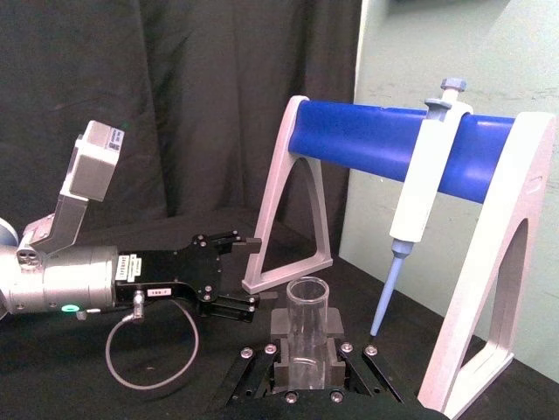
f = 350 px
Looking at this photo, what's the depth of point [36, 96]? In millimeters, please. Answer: Its depth is about 579 mm.
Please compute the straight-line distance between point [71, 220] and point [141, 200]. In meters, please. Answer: Close to 0.508 m.
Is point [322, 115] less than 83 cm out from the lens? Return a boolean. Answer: true
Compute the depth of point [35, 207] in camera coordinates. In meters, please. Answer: Somewhere near 0.645 m.
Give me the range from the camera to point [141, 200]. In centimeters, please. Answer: Roughly 74.4 cm.
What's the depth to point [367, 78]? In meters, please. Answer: The depth is 0.857 m.
